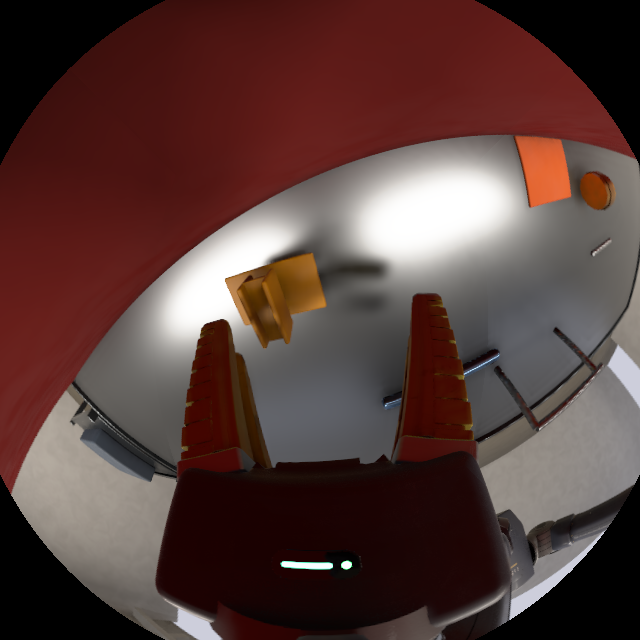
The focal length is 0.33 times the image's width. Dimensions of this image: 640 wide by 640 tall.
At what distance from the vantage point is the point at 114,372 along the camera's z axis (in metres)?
0.25

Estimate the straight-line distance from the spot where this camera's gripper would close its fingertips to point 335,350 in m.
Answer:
0.07

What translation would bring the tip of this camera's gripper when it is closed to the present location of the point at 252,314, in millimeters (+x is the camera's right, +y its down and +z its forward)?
(-47, -12, -6)

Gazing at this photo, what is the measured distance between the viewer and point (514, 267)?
0.542 feet

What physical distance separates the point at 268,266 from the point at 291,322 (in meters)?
0.05

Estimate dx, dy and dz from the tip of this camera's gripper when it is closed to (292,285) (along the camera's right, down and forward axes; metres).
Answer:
(-0.024, -0.037, 0.028)

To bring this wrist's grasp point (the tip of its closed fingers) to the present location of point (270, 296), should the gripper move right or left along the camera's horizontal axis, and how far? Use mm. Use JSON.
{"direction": "left", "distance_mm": 32}

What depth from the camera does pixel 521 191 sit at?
0.12m

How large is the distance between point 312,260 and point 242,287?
0.196 feet

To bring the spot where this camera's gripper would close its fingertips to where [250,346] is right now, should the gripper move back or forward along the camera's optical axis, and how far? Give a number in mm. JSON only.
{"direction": "forward", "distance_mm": 65}

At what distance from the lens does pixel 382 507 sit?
0.03 metres

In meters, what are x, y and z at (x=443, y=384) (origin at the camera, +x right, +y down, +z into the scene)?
(0.044, 0.023, 0.066)

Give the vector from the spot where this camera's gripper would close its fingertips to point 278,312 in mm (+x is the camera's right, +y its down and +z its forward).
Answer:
(-29, -14, -6)

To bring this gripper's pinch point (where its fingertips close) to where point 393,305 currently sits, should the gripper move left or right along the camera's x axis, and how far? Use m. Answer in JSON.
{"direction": "right", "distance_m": 0.067}

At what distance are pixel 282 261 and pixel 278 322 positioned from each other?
5.3 cm

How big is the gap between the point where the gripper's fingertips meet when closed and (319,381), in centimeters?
11.2

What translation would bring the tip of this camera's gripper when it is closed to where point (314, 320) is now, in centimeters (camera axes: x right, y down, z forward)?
(-0.6, -0.8, 5.0)

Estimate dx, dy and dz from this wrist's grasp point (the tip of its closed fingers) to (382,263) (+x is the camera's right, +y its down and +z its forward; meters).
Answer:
(0.051, -0.056, 0.022)

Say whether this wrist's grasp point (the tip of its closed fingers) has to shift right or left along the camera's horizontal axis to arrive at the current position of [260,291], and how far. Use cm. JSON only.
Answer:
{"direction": "left", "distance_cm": 4.1}

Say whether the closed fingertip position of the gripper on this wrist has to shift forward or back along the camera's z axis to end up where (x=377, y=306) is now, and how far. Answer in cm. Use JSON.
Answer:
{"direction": "forward", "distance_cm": 4.4}
